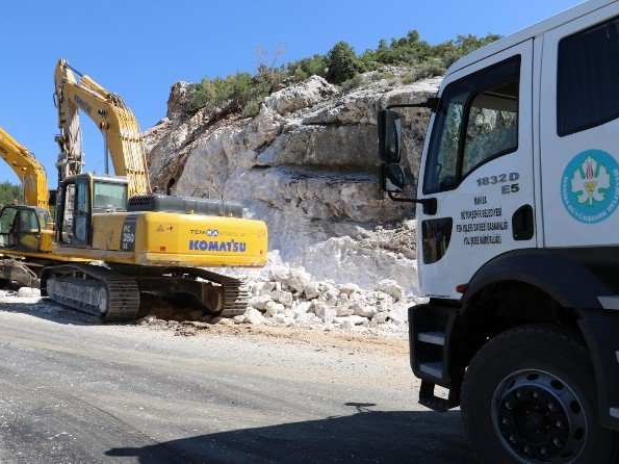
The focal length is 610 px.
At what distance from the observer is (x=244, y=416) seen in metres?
5.43

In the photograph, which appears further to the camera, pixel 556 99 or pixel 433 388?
pixel 433 388

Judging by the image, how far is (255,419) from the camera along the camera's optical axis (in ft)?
17.5

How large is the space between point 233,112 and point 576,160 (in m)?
25.4

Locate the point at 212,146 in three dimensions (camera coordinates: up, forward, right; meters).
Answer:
(3.54, 25.32, -3.99)

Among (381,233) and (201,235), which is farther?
(381,233)

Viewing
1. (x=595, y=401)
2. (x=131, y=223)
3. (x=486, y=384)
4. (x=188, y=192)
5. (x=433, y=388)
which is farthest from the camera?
(x=188, y=192)

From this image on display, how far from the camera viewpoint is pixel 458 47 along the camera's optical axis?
26264mm

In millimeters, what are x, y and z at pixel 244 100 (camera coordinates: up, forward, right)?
(5908, 27555, -2895)

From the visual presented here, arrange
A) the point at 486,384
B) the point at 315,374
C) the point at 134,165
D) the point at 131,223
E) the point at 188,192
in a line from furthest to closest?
the point at 188,192 → the point at 134,165 → the point at 131,223 → the point at 315,374 → the point at 486,384

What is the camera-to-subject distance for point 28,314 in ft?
42.4

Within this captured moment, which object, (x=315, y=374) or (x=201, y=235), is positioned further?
(x=201, y=235)

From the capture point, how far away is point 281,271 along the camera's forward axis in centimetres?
1718

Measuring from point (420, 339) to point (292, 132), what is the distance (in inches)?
733

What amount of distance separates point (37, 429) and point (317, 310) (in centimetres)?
848

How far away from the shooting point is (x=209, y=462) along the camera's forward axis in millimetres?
4244

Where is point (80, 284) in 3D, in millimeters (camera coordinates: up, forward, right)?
(-1119, 13118, -4874)

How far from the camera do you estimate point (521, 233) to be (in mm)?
3662

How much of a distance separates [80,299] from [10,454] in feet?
29.9

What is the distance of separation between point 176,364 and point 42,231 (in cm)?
1134

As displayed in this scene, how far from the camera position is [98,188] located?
1320cm

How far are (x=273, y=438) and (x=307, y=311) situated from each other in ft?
28.3

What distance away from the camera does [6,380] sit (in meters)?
6.64
